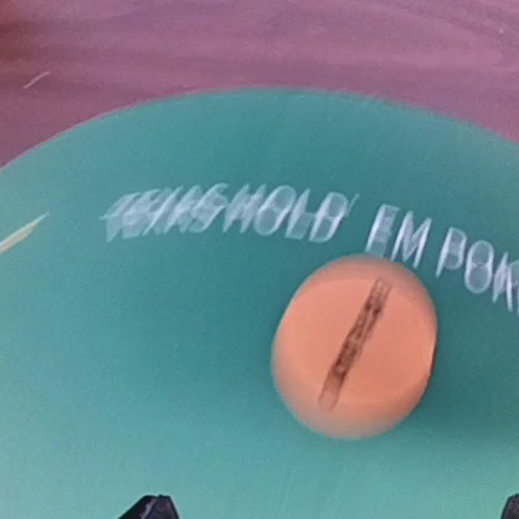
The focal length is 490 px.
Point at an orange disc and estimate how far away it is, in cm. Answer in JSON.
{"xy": [352, 345], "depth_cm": 15.8}
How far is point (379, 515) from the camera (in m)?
0.147
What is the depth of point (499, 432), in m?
0.150
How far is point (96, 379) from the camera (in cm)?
16.3
